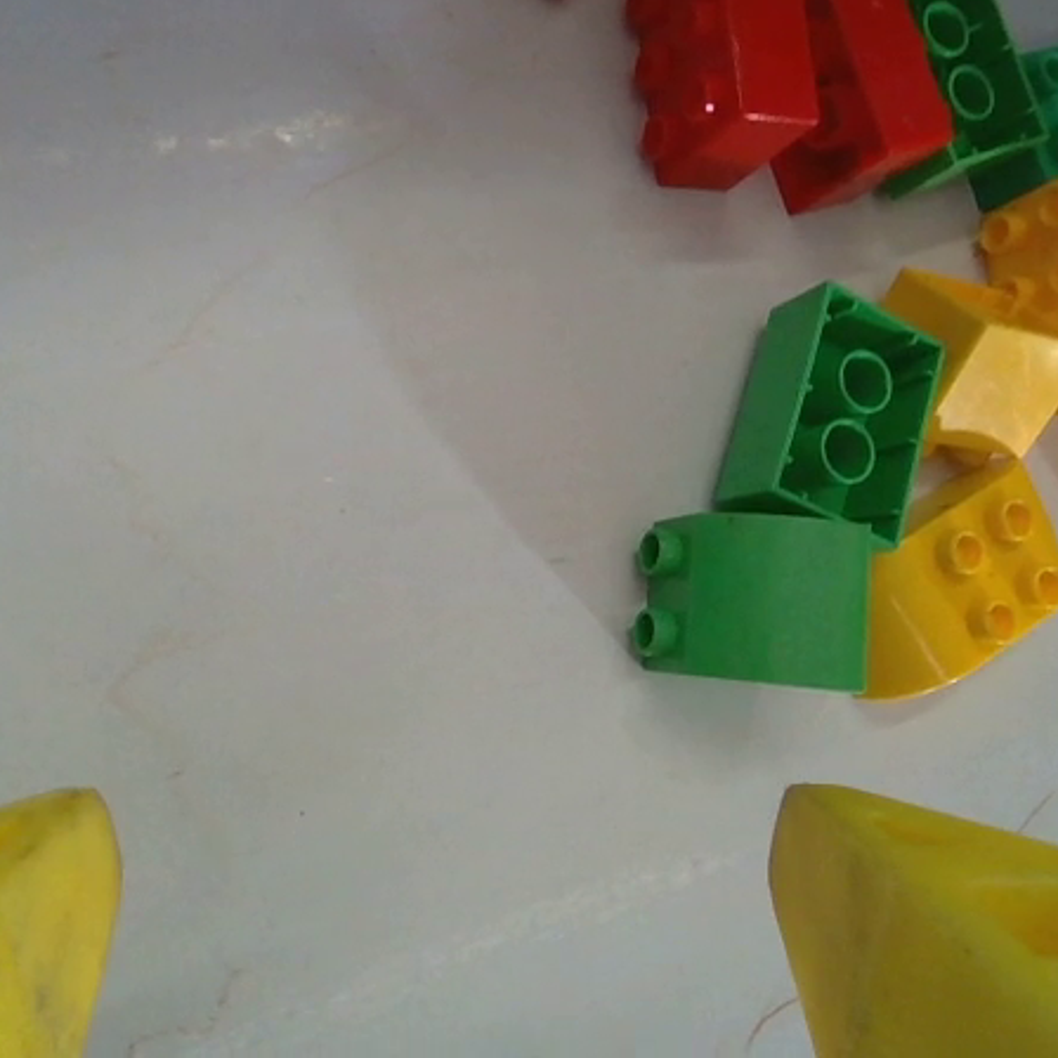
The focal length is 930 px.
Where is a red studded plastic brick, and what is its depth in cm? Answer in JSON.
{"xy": [714, 5], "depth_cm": 18.3}
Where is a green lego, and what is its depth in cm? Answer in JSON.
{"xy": [834, 414], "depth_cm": 19.1}
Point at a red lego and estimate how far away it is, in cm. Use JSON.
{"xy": [886, 119], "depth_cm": 18.8}
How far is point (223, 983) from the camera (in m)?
0.159
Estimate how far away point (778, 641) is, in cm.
16.9
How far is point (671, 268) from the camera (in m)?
0.205
